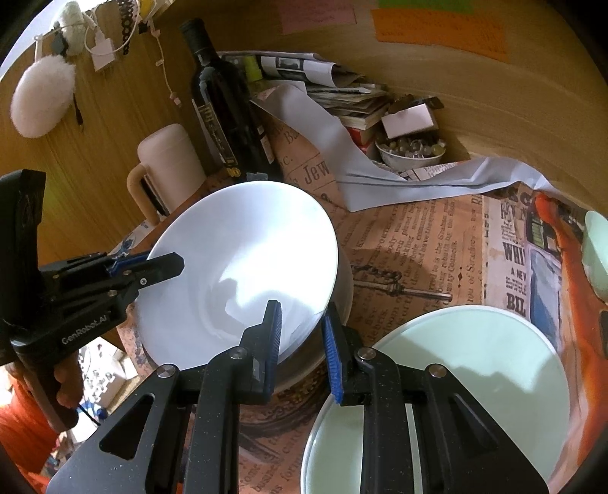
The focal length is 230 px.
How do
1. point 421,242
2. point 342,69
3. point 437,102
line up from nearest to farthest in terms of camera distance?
point 421,242
point 437,102
point 342,69

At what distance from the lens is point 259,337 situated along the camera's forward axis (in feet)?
0.293

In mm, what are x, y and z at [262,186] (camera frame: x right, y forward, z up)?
(-27, 172, 50)

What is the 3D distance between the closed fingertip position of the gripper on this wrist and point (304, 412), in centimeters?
7.3

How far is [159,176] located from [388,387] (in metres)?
0.351

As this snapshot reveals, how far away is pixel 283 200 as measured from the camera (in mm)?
167

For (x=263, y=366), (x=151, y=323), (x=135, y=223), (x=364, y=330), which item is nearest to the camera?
(x=263, y=366)

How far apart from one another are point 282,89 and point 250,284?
25.5cm

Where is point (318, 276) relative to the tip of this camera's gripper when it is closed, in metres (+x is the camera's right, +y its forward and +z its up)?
(0.012, 0.018, 0.021)

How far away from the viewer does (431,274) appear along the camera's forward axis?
0.189 metres

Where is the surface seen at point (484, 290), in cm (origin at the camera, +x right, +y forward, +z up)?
(17.2, 16.2, -3.5)

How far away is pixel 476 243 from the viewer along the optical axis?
19.9cm

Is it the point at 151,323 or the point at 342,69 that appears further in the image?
the point at 342,69

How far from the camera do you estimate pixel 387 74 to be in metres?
0.275

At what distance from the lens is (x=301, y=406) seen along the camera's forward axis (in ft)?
0.448

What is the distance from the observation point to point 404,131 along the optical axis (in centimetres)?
26.7

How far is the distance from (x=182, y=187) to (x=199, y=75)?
6.49 inches

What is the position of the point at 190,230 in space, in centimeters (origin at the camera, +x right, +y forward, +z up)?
(-8.9, 18.1, 1.8)

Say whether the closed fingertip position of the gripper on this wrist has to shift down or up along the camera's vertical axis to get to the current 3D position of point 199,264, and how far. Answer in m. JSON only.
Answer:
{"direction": "up", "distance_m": 0.026}

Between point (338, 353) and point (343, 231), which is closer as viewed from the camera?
point (338, 353)

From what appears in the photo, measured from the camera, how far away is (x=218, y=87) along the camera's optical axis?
0.737ft

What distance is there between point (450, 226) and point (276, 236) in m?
0.196

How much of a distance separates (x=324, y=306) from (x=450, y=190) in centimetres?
26.3

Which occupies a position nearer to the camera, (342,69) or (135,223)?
(342,69)

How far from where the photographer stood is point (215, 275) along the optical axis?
0.186m

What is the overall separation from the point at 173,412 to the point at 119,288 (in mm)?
98

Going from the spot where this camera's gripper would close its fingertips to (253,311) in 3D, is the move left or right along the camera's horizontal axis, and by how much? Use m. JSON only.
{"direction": "left", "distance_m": 0.033}
